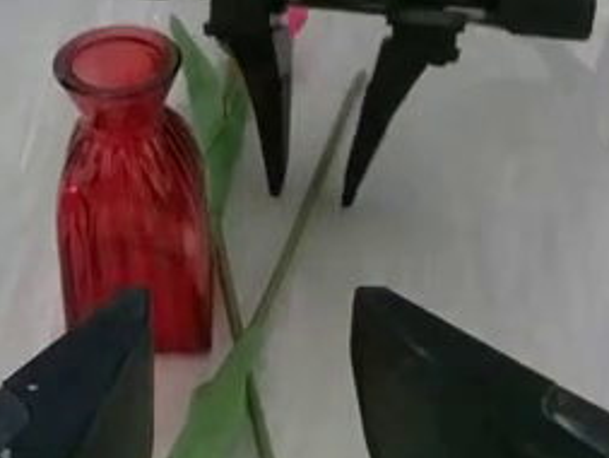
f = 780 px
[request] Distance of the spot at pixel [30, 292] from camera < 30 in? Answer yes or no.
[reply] yes
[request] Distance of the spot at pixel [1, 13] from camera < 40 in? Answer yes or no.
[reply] yes
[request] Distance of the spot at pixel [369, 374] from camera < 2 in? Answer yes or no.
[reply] no
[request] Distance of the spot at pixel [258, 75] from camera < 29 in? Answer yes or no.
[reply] yes
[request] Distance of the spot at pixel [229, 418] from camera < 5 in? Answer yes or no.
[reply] no
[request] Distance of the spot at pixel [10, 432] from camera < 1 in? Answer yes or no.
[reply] no
